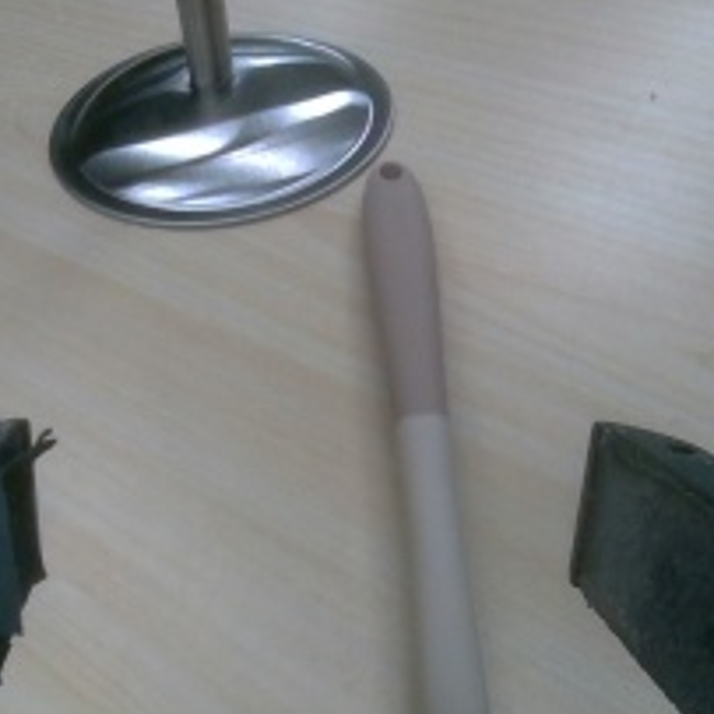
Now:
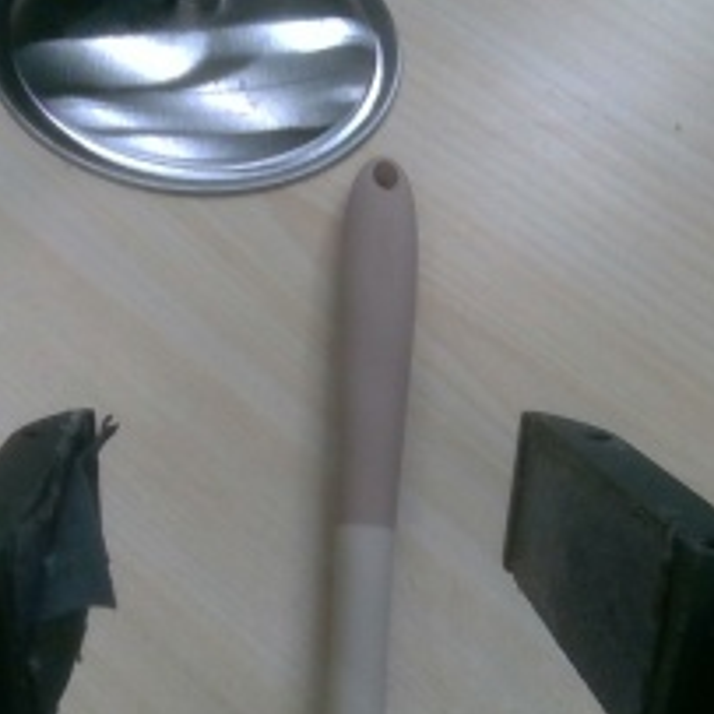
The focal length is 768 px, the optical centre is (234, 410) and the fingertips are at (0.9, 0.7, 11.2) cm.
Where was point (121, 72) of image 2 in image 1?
[163, 155]
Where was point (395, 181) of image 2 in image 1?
[399, 174]
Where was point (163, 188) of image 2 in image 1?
[208, 224]
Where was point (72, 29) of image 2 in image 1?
[121, 136]
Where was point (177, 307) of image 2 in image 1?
[230, 305]
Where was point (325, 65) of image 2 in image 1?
[332, 120]
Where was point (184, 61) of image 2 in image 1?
[215, 142]
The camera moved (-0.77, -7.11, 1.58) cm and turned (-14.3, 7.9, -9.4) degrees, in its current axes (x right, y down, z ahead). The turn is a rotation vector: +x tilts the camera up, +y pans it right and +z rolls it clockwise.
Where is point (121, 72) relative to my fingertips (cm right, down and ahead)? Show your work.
In image 1: (163, 155)
Lens distortion: small
With the camera's turn undone = (163, 155) rotated by (14.3, -7.9, 9.4) degrees = (105, -110)
Parallax in y = -110 - 72 = -182 px
Pixels from centre = -110 - 410 = -520 px
Depth = (focal length × move down - pixels from centre × move ahead) / parallax = (768 × (-7.11) - (-520) × 1.58) / (-182) = (-5460.48 - (-821.6)) / (-182) = -4638.88 / (-182) = 25.5 cm
Right of the camera = (x - centre x) × depth / focal length = (121 - 234) × 25.5 / 768 = -3.8 cm
Down from the camera = (y - centre y) × depth / focal length = (72 - 410) × 25.5 / 768 = -11.2 cm
Offset = (right, down, depth) - fingertips = (-3.8, -11.2, 25.5) - (0.9, 0.7, 11.2) = (-4.7, -11.9, 14.3) cm
Between the fingers? no
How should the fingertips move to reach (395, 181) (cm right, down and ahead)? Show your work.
In image 1: (399, 174)
Lens distortion: small
With the camera's turn undone = (399, 174) rotated by (14.3, -7.9, 9.4) degrees = (359, -23)
Parallax in y = -23 - 181 = -204 px
Pixels from centre = -23 - 410 = -433 px
Depth = (focal length × move down - pixels from centre × move ahead) / parallax = (768 × (-7.11) - (-433) × 1.58) / (-204) = (-5460.48 - (-684.14)) / (-204) = -4776.34 / (-204) = 23.4 cm
Right of the camera = (x - centre x) × depth / focal length = (395 - 234) × 23.4 / 768 = 4.9 cm
Down from the camera = (y - centre y) × depth / focal length = (181 - 410) × 23.4 / 768 = -7.0 cm
Offset = (right, down, depth) - fingertips = (4.9, -7.0, 23.4) - (0.9, 0.7, 11.2) = (4.0, -7.7, 12.2) cm
Between the fingers? no
